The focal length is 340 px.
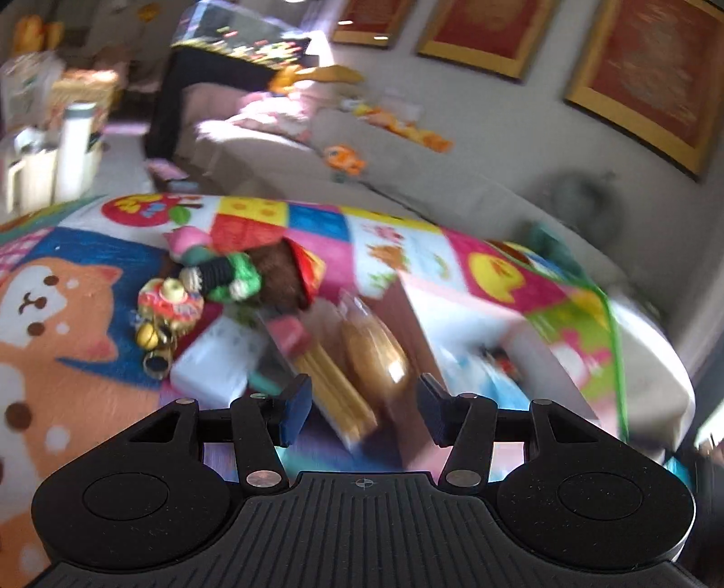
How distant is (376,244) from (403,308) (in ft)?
0.675

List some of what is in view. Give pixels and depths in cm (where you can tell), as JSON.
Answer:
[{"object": "brown plush", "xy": [281, 276], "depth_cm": 27.3}, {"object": "white packet", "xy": [217, 362], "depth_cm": 20.7}, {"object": "knitted doll", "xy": [222, 276], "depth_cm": 25.0}, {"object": "beige sofa", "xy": [281, 149], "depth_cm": 128.6}, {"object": "colourful play mat", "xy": [68, 317]}, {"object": "yellow packet", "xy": [335, 389], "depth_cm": 20.7}]

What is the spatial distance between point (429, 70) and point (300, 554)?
1.897 m

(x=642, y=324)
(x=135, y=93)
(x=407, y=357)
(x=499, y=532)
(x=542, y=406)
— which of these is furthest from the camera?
(x=135, y=93)

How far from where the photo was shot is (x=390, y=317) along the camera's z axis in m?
0.326

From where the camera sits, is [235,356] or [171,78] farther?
[171,78]

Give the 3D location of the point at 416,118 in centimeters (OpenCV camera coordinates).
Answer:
(25.6, -90.6, 151.3)

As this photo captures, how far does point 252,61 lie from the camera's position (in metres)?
1.696

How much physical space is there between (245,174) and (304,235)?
0.823 meters

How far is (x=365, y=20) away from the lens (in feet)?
5.436

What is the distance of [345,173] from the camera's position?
4.459 feet

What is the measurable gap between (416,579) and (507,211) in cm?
121.1

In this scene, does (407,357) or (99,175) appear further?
(99,175)

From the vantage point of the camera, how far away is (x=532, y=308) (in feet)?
1.685

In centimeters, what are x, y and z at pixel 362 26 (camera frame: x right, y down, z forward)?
(-1.4, -176.9, 167.6)

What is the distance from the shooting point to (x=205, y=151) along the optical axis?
4.344 ft

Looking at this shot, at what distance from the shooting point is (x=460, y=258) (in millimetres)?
561

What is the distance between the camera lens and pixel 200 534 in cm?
4.2
